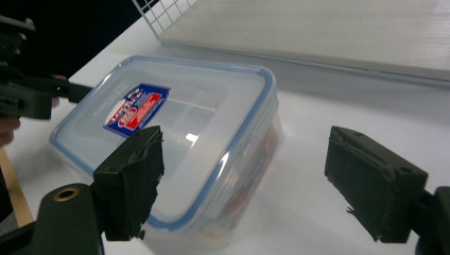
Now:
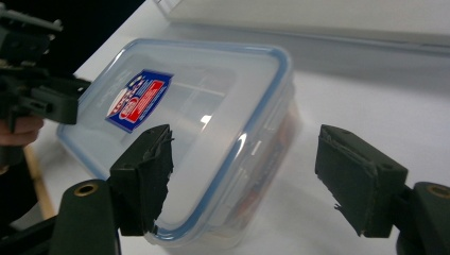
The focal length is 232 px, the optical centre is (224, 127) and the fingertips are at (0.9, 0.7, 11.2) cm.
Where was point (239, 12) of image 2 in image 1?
[227, 37]
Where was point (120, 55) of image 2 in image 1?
[116, 70]
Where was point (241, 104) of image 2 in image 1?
[232, 115]
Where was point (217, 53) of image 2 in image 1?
[210, 72]
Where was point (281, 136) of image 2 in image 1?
[266, 144]
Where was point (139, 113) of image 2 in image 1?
[138, 121]
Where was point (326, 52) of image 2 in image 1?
[303, 75]
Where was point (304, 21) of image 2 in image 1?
[285, 48]
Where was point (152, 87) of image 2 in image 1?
[150, 99]
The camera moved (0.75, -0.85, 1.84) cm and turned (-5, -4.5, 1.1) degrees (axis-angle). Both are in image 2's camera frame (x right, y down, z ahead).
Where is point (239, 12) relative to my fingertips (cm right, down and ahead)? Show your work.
Match in image 1: (227, 37)
Lens distortion: small
With the camera's turn undone = (227, 37) rotated by (5, 4.5, -1.1) degrees = (244, 12)
Parallax in x = 244 - 239 = 5 px, too small to triangulate
Estimated depth: about 28.2 cm
Right of the camera = (x - centre x) * depth / focal length = (239 - 224) * 28.2 / 232 = 1.8 cm
Down from the camera = (y - centre y) * depth / focal length = (12 - 127) * 28.2 / 232 = -14.0 cm
Offset = (right, down, depth) - fingertips = (1.8, -14.0, 28.2) - (0.9, 0.7, 11.2) = (0.9, -14.7, 17.0) cm
Between the fingers? no
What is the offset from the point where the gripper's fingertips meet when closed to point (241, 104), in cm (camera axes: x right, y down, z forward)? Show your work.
Match in image 1: (232, 115)
Lens distortion: small
With the camera's turn undone = (232, 115) rotated by (5, 4.5, -1.1) degrees = (250, 94)
Parallax in y = 94 - 104 = -10 px
Pixels from centre = 94 - 127 = -33 px
Depth = (focal length * move down - pixels from centre * move ahead) / parallax = (232 * (-0.85) - (-33) * 1.84) / (-10) = (-197.2 - (-60.72)) / (-10) = -136.48 / (-10) = 13.6 cm
Right of the camera = (x - centre x) * depth / focal length = (241 - 224) * 13.6 / 232 = 1.0 cm
Down from the camera = (y - centre y) * depth / focal length = (104 - 127) * 13.6 / 232 = -1.3 cm
Offset = (right, down, depth) - fingertips = (1.0, -1.3, 13.6) - (0.9, 0.7, 11.2) = (0.1, -2.0, 2.4) cm
Between the fingers? no
